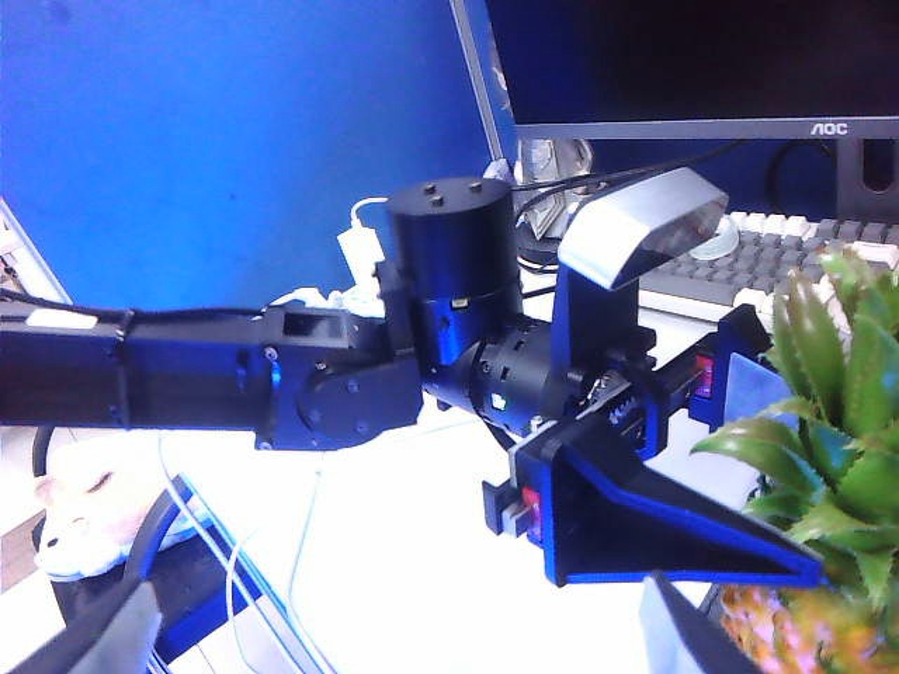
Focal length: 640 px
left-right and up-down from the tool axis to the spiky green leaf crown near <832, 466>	5in to the right and 3in down.
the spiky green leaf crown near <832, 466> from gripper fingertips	7in.
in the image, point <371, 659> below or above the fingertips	Below.
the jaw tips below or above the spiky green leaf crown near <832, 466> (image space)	Below.
